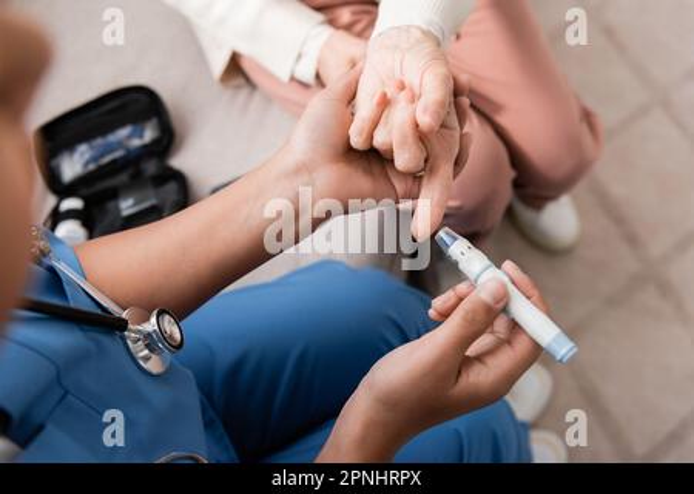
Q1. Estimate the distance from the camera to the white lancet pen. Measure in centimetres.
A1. 73.1 centimetres or so.

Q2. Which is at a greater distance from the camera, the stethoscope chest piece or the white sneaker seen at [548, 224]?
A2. It's the white sneaker.

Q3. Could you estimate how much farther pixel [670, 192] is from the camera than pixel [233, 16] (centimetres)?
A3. Roughly 29.5 centimetres.

